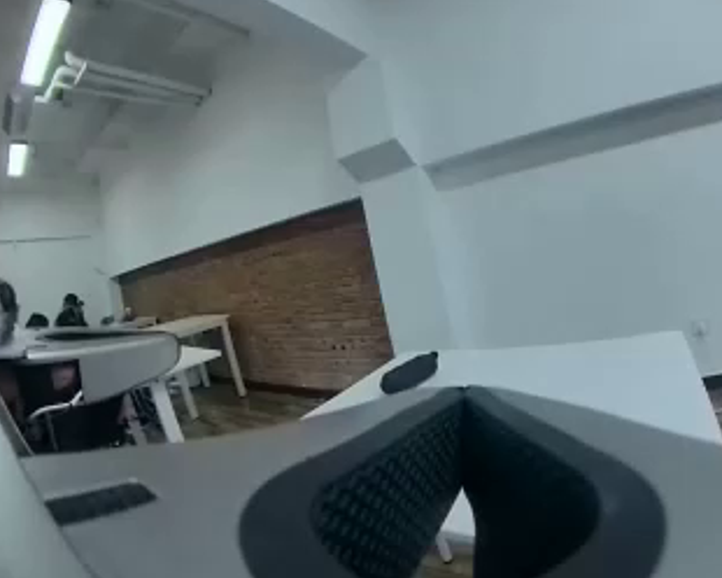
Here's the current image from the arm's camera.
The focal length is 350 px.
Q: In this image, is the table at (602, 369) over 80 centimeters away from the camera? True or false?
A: false
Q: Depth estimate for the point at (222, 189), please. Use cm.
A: around 271 centimeters
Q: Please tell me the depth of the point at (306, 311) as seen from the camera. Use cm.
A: around 251 centimeters
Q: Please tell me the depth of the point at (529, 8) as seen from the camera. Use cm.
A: around 109 centimeters
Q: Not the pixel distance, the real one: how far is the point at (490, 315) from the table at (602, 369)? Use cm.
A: around 114 centimeters
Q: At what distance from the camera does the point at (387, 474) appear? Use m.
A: around 0.08 meters
